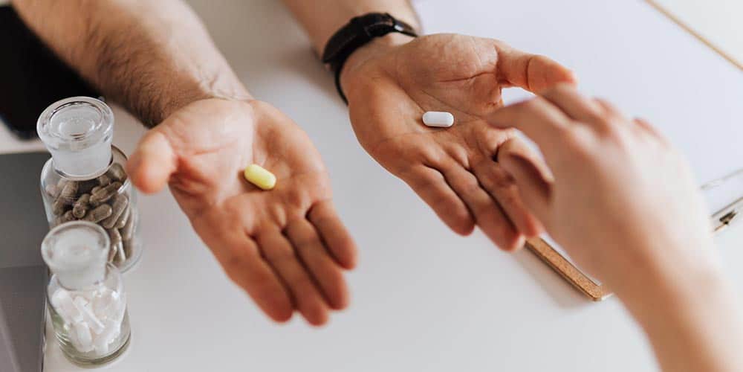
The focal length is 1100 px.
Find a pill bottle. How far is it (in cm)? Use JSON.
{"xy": [88, 174], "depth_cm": 57.8}
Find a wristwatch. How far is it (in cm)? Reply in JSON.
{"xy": [359, 39], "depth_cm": 75.8}
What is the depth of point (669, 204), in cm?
52.5
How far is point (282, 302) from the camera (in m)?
0.526
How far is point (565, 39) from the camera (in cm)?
79.6
